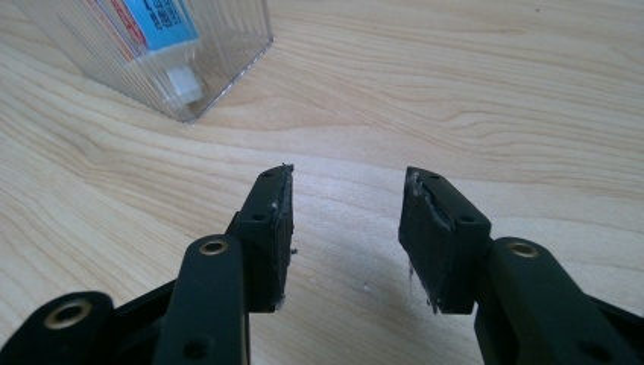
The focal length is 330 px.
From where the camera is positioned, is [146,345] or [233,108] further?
[233,108]

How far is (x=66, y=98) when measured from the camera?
197 millimetres

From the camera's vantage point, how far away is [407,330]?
0.378 ft

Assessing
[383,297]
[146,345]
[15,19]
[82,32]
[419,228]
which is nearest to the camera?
[146,345]

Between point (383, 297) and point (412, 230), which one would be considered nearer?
point (412, 230)

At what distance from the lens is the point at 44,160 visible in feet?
0.567

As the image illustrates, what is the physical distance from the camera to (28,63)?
0.717 feet

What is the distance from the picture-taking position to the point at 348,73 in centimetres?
18.2

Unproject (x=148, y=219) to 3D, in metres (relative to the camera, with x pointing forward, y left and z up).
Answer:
(0.148, 0.078, -0.017)

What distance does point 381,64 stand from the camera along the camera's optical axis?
0.183 m

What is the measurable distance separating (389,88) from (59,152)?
0.585 feet

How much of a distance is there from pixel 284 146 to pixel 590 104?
147 mm

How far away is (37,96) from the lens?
0.200 m

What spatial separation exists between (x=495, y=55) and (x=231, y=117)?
0.146 metres

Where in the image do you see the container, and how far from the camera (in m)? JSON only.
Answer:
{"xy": [220, 53], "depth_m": 0.171}

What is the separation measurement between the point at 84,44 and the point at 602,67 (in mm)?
261

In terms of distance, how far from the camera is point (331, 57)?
19.1 centimetres

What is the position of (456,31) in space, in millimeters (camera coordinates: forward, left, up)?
(191, -79, 88)
